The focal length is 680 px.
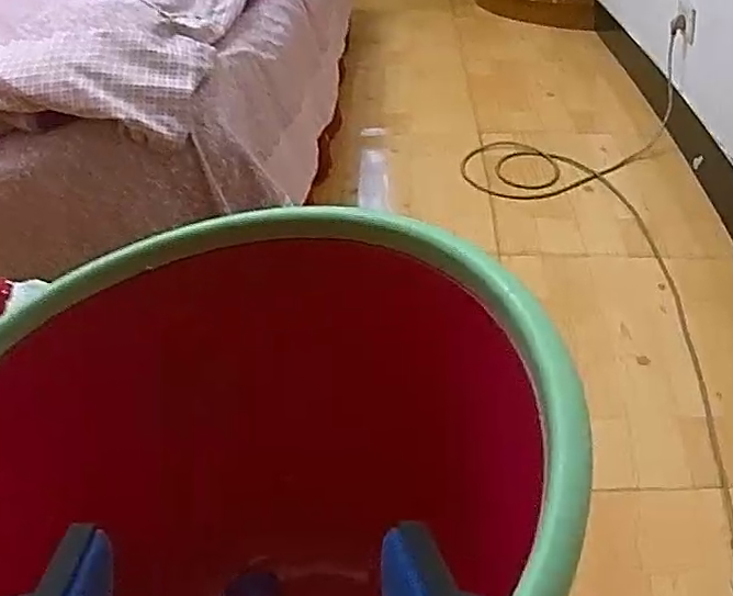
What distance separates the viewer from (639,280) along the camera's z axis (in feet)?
3.721

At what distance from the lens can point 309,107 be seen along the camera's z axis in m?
1.231

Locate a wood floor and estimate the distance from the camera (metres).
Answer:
[593, 287], 1.130 metres

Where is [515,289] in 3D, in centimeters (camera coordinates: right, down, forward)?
(5.1, -0.4, 22.5)

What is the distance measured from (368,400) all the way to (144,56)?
1.926 ft

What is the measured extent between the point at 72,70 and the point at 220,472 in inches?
22.05

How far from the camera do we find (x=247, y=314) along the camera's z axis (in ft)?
1.007

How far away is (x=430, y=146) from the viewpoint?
1572 mm

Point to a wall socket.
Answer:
(686, 23)

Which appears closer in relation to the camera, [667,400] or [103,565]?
[103,565]

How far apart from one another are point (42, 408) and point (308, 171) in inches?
36.05

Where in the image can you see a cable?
(549, 171)

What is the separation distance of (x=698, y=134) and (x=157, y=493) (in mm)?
1406

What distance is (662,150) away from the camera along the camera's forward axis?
148.1 cm

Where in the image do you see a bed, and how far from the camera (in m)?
(22,89), 0.696 m

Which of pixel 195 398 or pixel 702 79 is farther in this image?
pixel 702 79

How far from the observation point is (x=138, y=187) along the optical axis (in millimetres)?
753

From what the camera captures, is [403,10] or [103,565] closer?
[103,565]

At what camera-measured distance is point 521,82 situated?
1.823 m

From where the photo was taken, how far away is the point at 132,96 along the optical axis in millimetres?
708

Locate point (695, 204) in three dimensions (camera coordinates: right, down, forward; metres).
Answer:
(0.699, -0.207, 1.297)
